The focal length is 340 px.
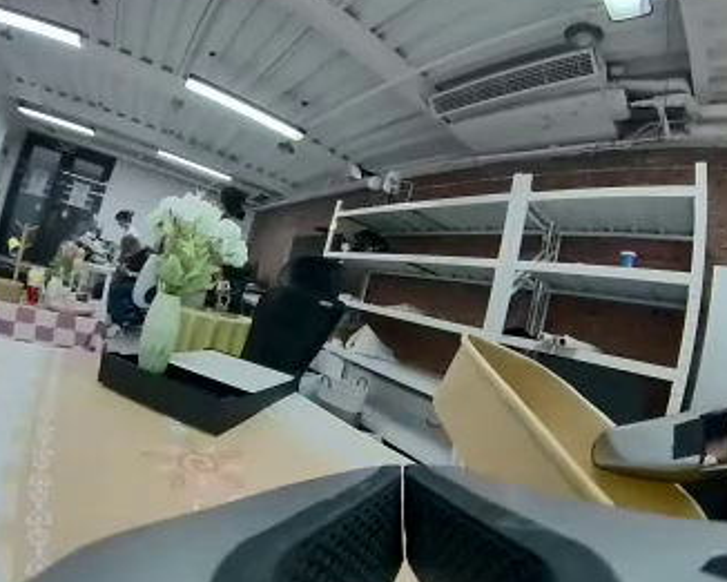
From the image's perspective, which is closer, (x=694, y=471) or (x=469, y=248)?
(x=694, y=471)

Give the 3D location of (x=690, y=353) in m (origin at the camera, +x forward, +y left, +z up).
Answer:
(1.000, -1.326, -0.248)

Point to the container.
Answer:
[545, 415]

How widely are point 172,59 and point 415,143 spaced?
268.4 centimetres

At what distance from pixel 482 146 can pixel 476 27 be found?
3.279ft

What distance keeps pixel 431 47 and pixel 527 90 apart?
0.778m

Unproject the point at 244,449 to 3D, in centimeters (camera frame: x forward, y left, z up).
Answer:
(38.1, 14.9, -19.2)

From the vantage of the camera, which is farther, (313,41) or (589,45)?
(313,41)

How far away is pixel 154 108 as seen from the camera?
3.849m

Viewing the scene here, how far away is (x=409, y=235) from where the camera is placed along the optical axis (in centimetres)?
333.9

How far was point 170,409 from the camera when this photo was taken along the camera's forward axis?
40.6 centimetres

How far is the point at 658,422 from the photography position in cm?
13.2

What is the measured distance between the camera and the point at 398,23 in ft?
6.450

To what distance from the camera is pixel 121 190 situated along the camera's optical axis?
485.7 centimetres

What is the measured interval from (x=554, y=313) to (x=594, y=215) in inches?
28.23

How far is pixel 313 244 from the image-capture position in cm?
391.2

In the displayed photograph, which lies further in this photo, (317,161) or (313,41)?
(317,161)

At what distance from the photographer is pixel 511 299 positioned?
7.666ft
